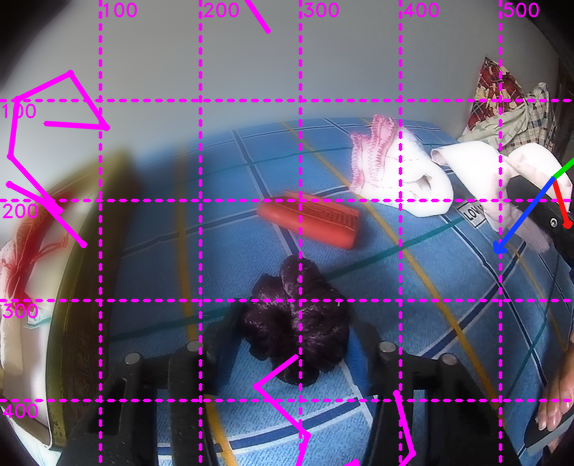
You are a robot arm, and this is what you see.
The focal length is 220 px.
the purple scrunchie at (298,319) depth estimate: 0.095 m.
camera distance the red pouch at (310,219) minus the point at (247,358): 0.047 m.
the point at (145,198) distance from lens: 0.199 m.
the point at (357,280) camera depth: 0.139 m.
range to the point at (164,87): 0.208 m.
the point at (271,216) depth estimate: 0.161 m.
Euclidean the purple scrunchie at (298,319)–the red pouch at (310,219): 0.079 m.
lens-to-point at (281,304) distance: 0.101 m.
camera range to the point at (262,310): 0.099 m.
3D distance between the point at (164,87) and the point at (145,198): 0.168 m.
